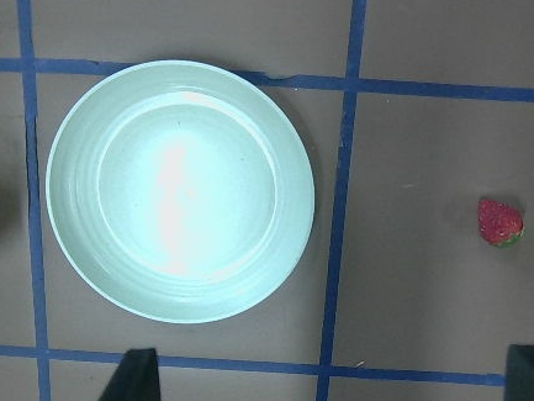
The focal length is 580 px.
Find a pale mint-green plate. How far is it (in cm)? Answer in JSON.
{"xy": [179, 178], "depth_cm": 43.4}
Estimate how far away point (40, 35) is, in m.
0.414
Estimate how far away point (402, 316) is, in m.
0.472
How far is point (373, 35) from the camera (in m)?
0.412
